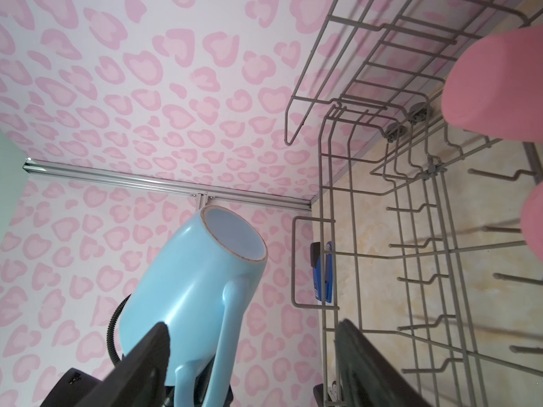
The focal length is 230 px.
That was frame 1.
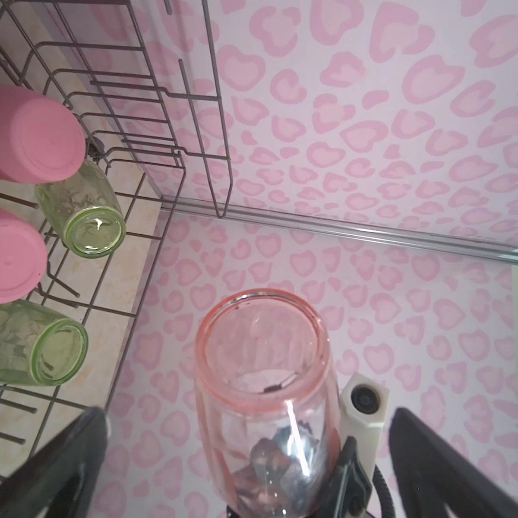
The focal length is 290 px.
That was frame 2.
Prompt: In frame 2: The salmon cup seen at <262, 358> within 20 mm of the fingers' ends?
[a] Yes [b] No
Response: [b] No

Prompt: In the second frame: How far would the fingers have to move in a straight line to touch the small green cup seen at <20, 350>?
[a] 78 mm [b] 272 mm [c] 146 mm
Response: [b] 272 mm

